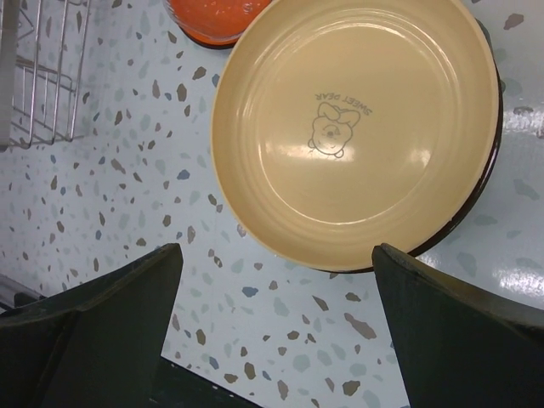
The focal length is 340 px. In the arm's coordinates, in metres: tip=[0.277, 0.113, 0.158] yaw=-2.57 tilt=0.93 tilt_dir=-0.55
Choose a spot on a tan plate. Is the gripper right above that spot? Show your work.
Tan plate: pixel (355, 110)
Going straight down, the gripper lands at: (346, 226)
Error right in the image ~ 0.005 m
Error up in the image ~ 0.080 m
Image right, in the arm's axes = (cos(yaw), sin(yaw)) = (cos(-2.57), sin(-2.57)) = (-0.841, -0.541)
Image up, in the arm's axes = (-sin(yaw), cos(yaw)) = (0.541, -0.841)
Move = error right * image right + error up * image up = 0.005 * (-0.841, -0.541) + 0.080 * (0.541, -0.841) = (0.039, -0.070) m
Goal = tip + move = (0.277, 0.113) + (0.039, -0.070) = (0.316, 0.043) m
Length of the move = sqrt(0.039**2 + (-0.070)**2) = 0.080 m
Lined up (within 0.02 m)? 0.080 >= 0.02, so no
